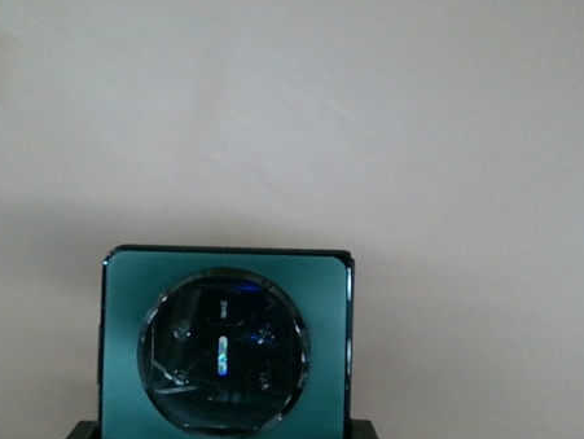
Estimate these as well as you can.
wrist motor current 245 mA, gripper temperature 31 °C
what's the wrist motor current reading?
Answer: The wrist motor current is 245 mA.
How far is the green phone at pixel (222,387) from me, looking through this camera in inches? Number only.
Answer: 5.2
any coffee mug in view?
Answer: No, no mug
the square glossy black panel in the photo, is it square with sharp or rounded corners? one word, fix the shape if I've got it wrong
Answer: Round
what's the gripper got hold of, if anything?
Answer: A green phone
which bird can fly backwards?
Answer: Hummingbirds can fly backwards.
